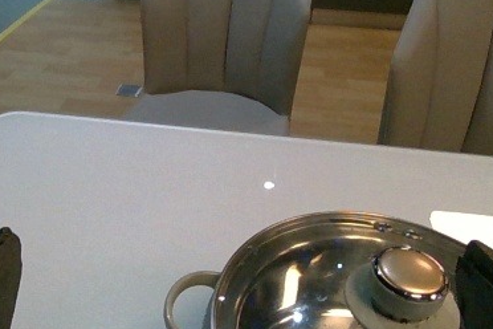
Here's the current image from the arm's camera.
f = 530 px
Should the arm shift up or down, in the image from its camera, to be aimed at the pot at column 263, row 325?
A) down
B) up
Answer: A
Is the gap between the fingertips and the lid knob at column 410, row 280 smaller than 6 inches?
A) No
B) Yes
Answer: A
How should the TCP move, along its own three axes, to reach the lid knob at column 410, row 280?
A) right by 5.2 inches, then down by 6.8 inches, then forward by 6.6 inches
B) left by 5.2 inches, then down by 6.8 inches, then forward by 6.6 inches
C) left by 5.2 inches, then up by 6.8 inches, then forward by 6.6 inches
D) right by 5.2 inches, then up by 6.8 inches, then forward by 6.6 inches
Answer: A
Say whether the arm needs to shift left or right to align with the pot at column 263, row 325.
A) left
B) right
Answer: B
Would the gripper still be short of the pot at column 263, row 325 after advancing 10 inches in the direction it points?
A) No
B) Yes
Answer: A
